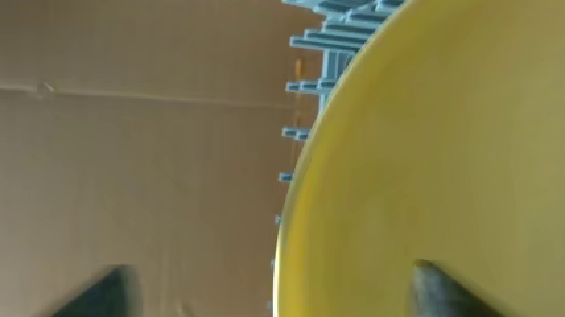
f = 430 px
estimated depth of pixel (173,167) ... 28.3 inches.
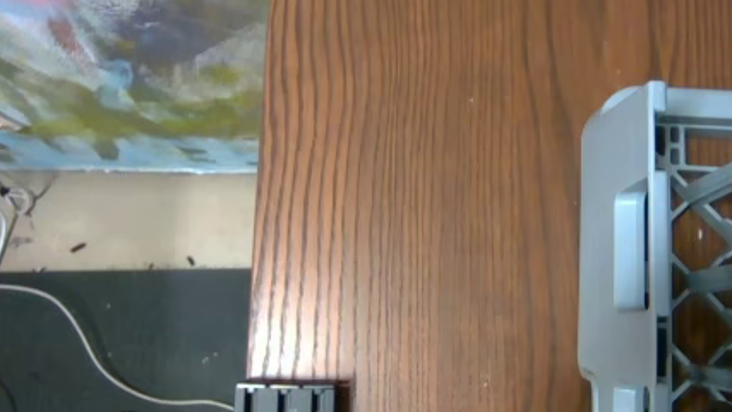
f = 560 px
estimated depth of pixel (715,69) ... 14.1 inches.
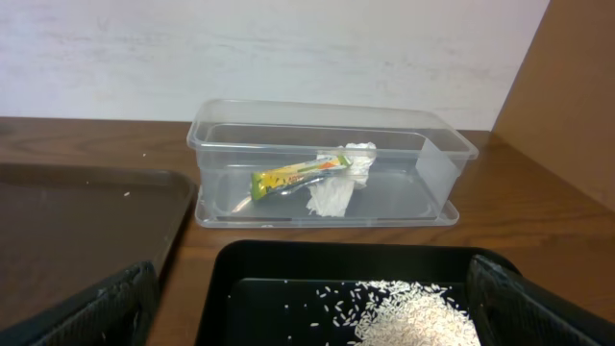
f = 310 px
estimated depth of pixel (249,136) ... 16.3 inches.
